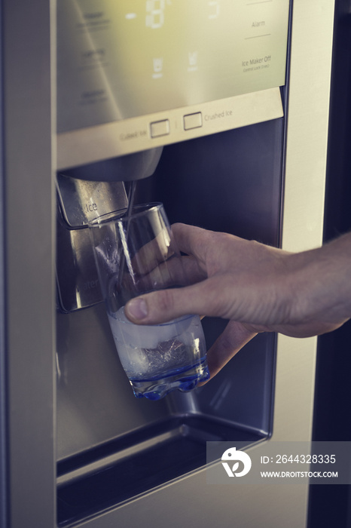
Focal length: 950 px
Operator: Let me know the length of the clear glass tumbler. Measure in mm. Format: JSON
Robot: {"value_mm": 126}
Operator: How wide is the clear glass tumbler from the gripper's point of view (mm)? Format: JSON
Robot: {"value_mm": 57}
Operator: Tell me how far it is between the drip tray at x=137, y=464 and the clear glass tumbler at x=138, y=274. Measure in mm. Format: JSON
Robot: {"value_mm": 166}
